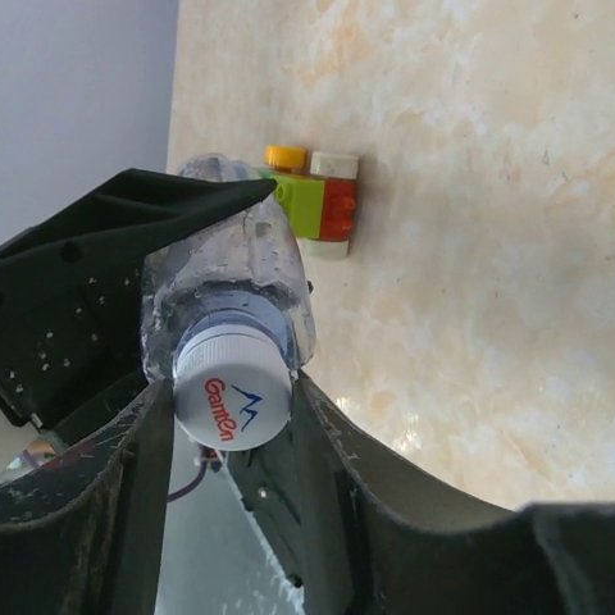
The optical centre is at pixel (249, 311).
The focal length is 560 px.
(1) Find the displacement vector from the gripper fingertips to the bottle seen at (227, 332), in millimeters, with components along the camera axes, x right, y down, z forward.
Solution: (-2, -15, 0)
